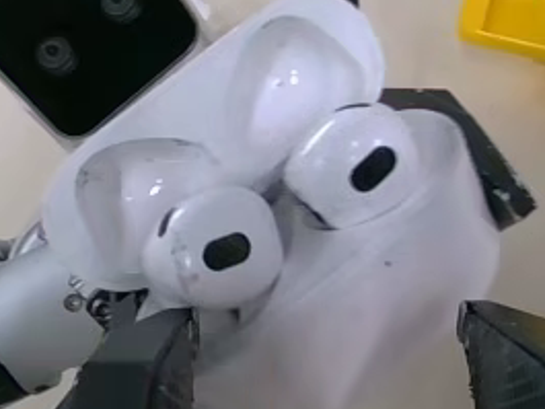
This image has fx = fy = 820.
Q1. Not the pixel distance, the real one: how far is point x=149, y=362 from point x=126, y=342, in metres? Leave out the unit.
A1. 0.007

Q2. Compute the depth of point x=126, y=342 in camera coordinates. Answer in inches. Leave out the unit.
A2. 3.3

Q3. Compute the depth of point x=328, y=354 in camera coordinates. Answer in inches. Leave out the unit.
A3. 4.9

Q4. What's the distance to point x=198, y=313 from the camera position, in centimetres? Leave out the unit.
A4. 12.3

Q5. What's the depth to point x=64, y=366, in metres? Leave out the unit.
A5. 0.266

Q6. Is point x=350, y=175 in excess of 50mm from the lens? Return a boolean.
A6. true

